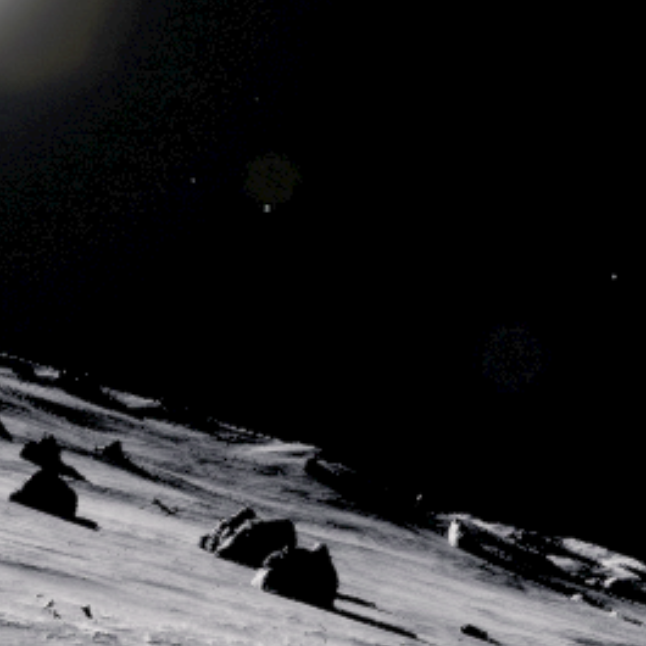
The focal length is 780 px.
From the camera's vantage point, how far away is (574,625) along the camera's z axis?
35368mm

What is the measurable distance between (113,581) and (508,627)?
19357mm

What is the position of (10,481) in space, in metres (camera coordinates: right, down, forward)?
(-9.33, 4.72, 24.94)

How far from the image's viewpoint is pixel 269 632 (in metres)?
6.22

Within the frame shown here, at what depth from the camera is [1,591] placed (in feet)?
15.7

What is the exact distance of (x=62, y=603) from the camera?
494cm

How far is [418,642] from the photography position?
384 inches

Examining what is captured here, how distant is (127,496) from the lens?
32.2m

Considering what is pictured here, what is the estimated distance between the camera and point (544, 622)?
102 ft

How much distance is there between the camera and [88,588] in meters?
5.85

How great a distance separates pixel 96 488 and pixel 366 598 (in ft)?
53.9

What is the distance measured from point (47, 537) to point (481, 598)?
28.0m

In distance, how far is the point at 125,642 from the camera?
429cm

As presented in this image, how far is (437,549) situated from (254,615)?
74845mm

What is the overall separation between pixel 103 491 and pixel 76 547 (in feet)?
75.1

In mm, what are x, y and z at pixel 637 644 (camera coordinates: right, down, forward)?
(14302, 14379, 35528)

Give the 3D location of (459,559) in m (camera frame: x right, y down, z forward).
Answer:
(13.33, 22.25, 75.54)
